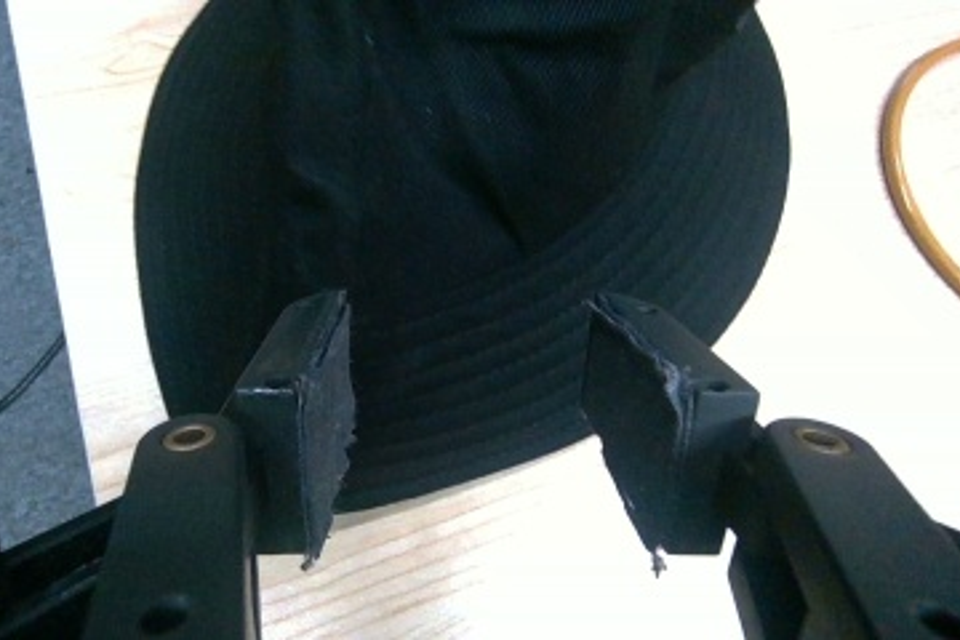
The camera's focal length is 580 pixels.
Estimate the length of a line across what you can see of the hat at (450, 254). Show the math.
Actual span ≈ 23.0 cm
Edges: (137, 254), (766, 254)
Span in pixels = 766 - 137 = 629 px
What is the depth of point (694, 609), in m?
0.179
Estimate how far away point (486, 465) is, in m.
0.184
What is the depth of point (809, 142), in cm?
23.6
